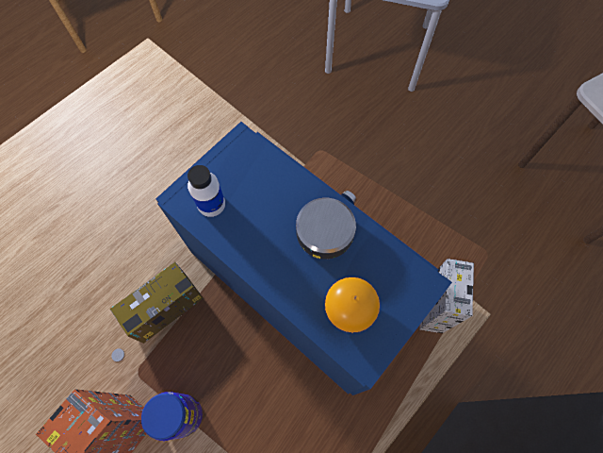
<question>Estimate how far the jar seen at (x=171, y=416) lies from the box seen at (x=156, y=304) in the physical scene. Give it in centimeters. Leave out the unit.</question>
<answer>19.0</answer>
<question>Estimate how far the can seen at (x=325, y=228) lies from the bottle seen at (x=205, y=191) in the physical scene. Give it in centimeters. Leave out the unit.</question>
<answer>17.3</answer>
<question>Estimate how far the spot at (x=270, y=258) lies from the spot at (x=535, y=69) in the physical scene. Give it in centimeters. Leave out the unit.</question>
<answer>192.5</answer>
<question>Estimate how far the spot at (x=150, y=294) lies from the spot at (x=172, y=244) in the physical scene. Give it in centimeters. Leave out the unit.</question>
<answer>15.0</answer>
